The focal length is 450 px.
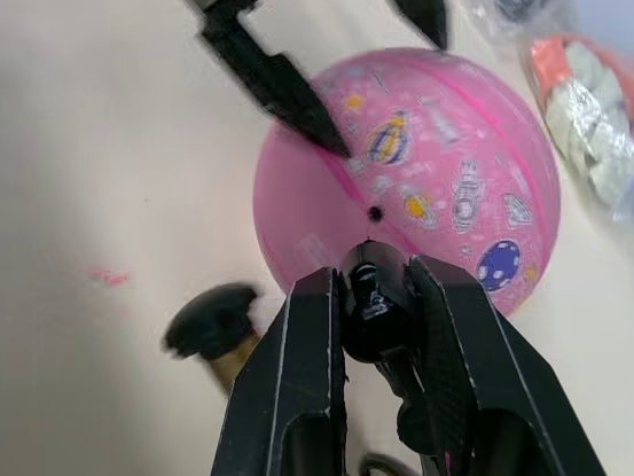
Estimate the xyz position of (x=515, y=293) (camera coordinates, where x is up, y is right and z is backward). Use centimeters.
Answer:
(-2.4, 8.7, -19.3)

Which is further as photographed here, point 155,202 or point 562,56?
point 562,56

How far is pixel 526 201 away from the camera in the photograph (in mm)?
187

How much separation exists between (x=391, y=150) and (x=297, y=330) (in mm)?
128

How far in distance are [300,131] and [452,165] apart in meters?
0.066

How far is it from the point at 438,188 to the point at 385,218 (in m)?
0.024

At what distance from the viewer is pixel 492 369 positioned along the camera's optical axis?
62mm

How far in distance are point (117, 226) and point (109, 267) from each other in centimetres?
2.8

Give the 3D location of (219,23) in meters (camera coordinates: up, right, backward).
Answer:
(0.086, -0.039, -0.183)

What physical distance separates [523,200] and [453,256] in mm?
41

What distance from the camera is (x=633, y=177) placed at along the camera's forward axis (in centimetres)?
45.5

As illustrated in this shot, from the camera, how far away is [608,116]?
18.56 inches

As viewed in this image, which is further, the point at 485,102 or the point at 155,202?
the point at 155,202

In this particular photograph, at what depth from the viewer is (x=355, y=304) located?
86 mm

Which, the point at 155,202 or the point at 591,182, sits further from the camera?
the point at 591,182

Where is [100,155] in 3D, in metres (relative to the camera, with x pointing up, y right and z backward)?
(0.055, -0.144, -0.300)

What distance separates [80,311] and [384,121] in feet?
0.642

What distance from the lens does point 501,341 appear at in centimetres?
6.6

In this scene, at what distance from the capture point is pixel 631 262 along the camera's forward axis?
0.456 meters

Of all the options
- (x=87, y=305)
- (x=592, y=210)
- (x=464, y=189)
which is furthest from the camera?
(x=592, y=210)

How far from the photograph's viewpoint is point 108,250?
0.898 feet

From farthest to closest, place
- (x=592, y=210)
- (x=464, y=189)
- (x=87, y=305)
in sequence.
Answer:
1. (x=592, y=210)
2. (x=87, y=305)
3. (x=464, y=189)

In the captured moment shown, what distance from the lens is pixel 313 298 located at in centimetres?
8.1
